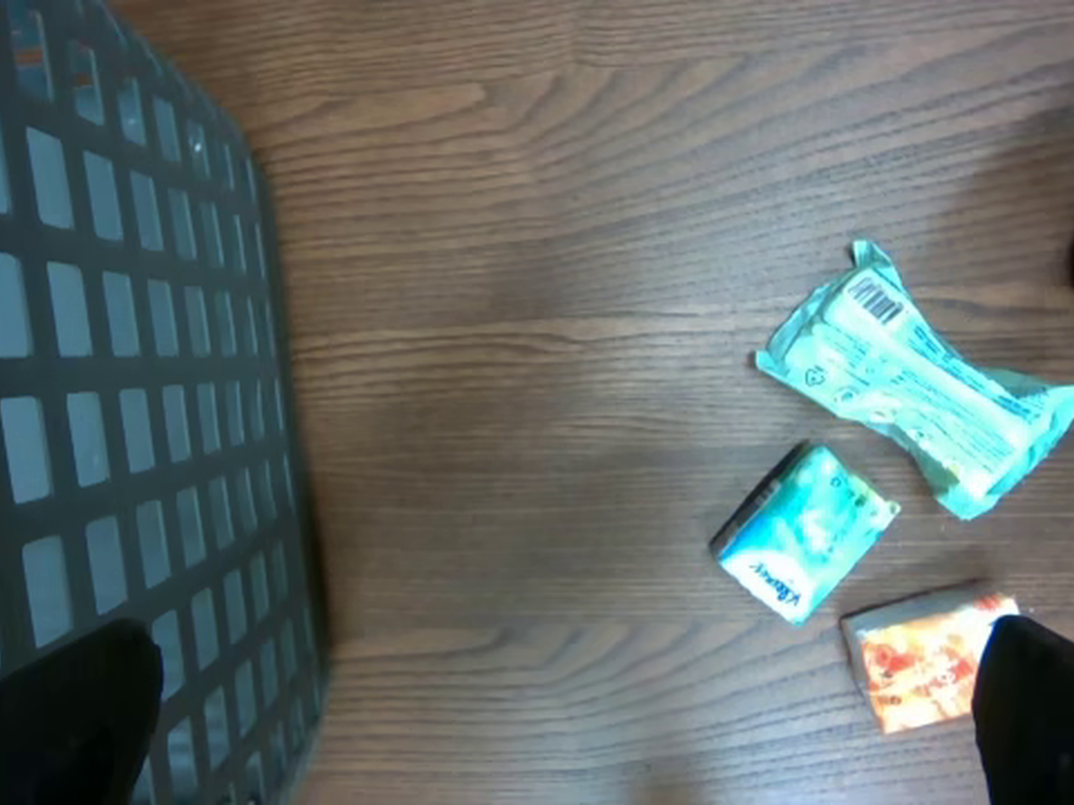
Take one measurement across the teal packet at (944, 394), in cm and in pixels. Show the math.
Real size ~ 12.5 cm
Edge pixels: (810, 295), (1038, 464)
Size in pixels = sqrt((1038 - 810)**2 + (464 - 295)**2) = 284 px
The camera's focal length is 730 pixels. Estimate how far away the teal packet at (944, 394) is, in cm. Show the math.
Depth = focal length * real size / size in pixels = 730 * 12.5 / 284 = 32.1 cm
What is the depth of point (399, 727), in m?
0.401
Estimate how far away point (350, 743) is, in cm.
40.5
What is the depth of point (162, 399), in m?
0.240
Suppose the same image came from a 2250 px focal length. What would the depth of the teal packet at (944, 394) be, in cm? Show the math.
Depth = focal length * real size / size in pixels = 2250 * 12.5 / 284 = 99.0 cm
